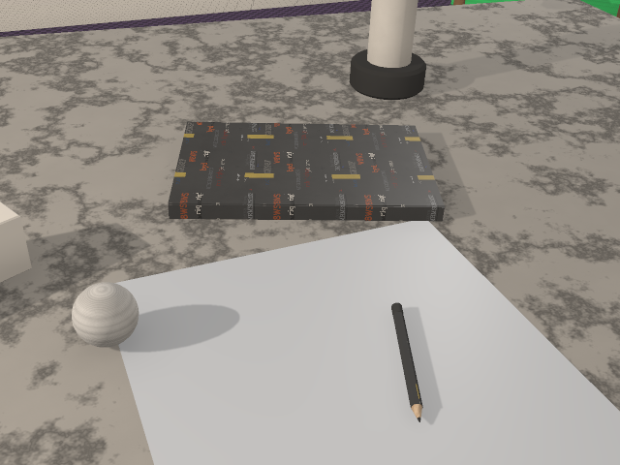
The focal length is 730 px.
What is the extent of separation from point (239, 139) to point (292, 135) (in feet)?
0.182

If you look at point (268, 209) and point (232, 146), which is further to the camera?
point (232, 146)

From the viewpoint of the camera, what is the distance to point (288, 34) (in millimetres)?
1085

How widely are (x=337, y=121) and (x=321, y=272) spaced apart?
29.1cm

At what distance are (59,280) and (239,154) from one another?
23.0 centimetres

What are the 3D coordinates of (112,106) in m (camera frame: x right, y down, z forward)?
(-0.229, -0.147, 0.851)

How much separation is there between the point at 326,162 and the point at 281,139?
0.214 ft

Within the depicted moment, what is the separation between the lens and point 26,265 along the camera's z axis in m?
0.581

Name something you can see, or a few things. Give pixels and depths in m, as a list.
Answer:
- pencil (407, 360): 0.501 m
- ball (105, 314): 0.487 m
- book (303, 173): 0.700 m

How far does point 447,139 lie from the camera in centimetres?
80.8

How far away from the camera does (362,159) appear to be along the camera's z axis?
0.729 metres

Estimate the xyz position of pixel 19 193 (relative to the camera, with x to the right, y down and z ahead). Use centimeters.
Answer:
(-27.0, -3.7, 68.2)

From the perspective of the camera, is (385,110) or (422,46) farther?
(422,46)

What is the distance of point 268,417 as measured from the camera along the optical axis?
0.465m

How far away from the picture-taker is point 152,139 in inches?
30.81

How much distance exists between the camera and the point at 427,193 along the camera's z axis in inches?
26.68

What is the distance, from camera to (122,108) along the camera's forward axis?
33.28 inches
